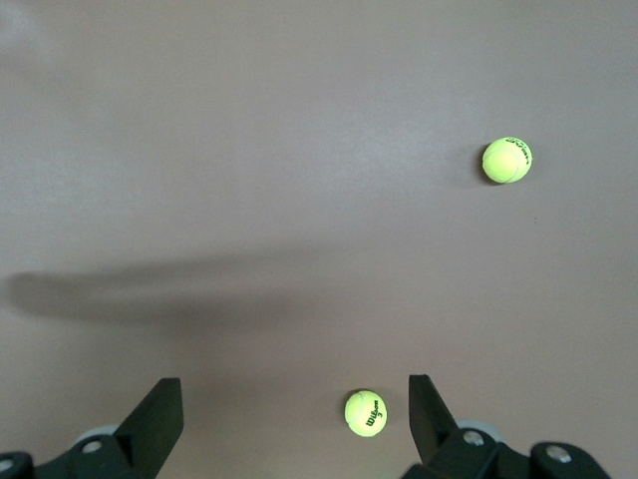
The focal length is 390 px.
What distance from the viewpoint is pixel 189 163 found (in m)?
0.614

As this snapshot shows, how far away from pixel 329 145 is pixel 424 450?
527 millimetres

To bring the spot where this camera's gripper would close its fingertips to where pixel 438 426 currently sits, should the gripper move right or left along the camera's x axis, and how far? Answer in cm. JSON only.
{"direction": "right", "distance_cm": 4.6}

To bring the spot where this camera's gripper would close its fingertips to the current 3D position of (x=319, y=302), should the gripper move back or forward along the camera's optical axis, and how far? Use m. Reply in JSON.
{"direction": "forward", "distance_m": 0.473}

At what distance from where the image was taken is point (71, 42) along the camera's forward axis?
0.596 meters

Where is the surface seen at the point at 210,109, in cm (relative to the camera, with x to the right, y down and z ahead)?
(-17.4, -20.7, 60.3)

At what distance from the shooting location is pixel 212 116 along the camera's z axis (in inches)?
23.79

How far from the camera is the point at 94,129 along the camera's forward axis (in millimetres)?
612

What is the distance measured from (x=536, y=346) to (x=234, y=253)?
0.523 m

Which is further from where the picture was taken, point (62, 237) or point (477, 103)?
point (62, 237)

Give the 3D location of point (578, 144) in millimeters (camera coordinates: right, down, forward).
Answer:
(400, -151, 594)

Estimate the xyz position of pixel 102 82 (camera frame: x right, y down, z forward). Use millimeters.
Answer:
(-346, -250, 603)

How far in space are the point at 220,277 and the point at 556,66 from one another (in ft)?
2.033

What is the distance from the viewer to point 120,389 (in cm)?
66.6

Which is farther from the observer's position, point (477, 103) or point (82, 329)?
point (82, 329)

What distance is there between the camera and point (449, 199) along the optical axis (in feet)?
2.002

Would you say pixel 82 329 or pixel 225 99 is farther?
pixel 82 329

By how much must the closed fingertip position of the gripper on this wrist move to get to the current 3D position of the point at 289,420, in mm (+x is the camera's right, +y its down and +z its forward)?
(-44, 251, 501)

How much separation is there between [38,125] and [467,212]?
700mm

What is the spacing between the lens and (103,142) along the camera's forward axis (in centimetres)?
61.4

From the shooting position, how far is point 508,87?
58.7 cm

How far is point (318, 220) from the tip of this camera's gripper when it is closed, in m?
0.466

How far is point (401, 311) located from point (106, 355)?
0.509m

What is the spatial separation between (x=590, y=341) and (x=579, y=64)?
1.448 ft

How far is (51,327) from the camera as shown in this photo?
655mm
